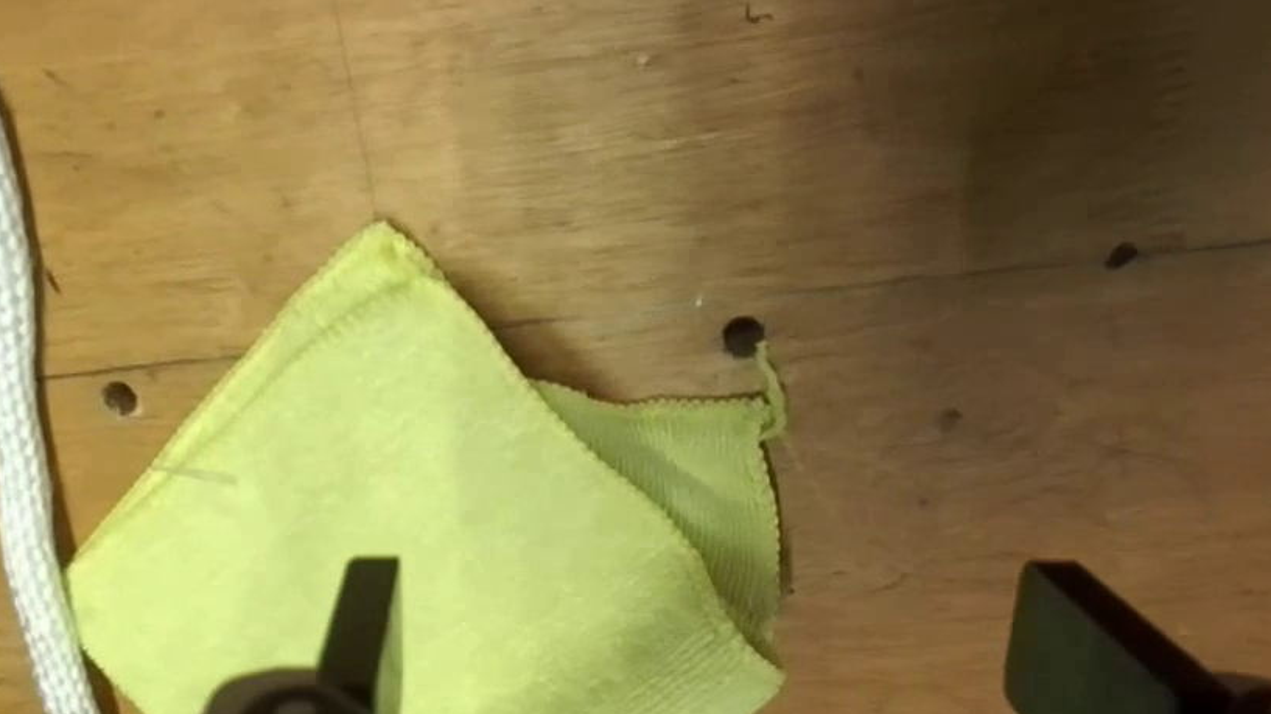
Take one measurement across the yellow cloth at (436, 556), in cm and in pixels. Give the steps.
True size ≈ 15.9 cm
Endpoints: (175, 437), (759, 704)
Apparent size = √((759 − 175)² + (704 − 437)²) = 642 px
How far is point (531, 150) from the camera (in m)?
0.254
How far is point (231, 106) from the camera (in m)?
0.265
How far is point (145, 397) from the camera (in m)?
0.298
